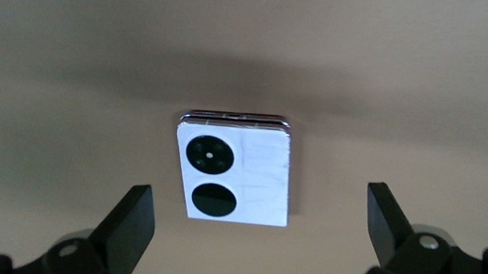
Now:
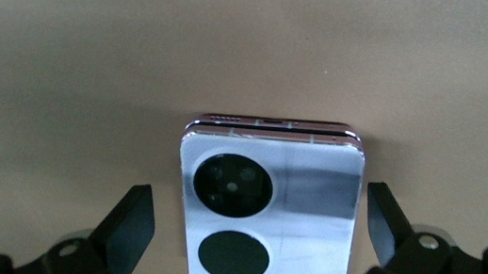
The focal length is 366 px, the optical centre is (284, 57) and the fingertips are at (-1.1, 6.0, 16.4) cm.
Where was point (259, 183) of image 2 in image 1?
[226, 153]
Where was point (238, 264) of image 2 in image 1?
[217, 204]
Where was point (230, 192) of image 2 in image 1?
[208, 159]
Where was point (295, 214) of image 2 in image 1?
[250, 172]
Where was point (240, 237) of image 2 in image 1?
[217, 187]
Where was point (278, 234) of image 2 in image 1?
[240, 185]
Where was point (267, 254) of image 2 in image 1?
[234, 198]
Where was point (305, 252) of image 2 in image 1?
[259, 197]
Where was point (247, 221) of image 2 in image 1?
[220, 177]
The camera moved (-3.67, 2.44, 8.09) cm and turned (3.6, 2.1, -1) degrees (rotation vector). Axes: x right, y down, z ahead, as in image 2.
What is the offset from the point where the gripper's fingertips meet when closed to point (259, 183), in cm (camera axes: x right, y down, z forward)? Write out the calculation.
Match in image 1: (226, 153)
Lens distortion: small
Corrected for the turn = (226, 153) rotated by (-3.6, -2.1, 1) degrees = (209, 178)
Disparity in x = 209 − 259 = -50 px
Pixels from centre = 209 − 284 = -75 px
Depth = (focal length × move right − pixels from centre × move ahead) / disparity = (366 × (-3.67) − (-75) × 8.09) / (-50) = (-1343.22 − (-606.75)) / (-50) = -736.47 / (-50) = 14.7 cm
Right of the camera = (x − centre x) × depth / focal length = (259 − 284) × 14.7 / 366 = -1.0 cm
Down from the camera = (y − centre y) × depth / focal length = (183 − 57) × 14.7 / 366 = 5.1 cm
Offset = (right, down, depth) − fingertips = (-1.0, 5.1, 14.7) − (-1.1, 6.0, 16.4) = (0.1, -0.9, -1.7) cm
Would closing now pinch that exact spot? maybe
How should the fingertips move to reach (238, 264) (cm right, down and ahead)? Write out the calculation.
Match in image 1: (217, 204)
Lens distortion: small
Corrected for the turn = (217, 204) rotated by (-3.6, -2.1, 1) degrees = (198, 231)
Disparity in x = 198 − 238 = -40 px
Pixels from centre = 198 − 284 = -86 px
Depth = (focal length × move right − pixels from centre × move ahead) / disparity = (366 × (-3.67) − (-86) × 8.09) / (-40) = (-1343.22 − (-695.74)) / (-40) = -647.48 / (-40) = 16.2 cm
Right of the camera = (x − centre x) × depth / focal length = (238 − 284) × 16.2 / 366 = -2.0 cm
Down from the camera = (y − centre y) × depth / focal length = (264 − 57) × 16.2 / 366 = 9.2 cm
Offset = (right, down, depth) − fingertips = (-2.0, 9.2, 16.2) − (-1.1, 6.0, 16.4) = (-0.9, 3.2, -0.2) cm
Would closing now pinch that exact spot? no
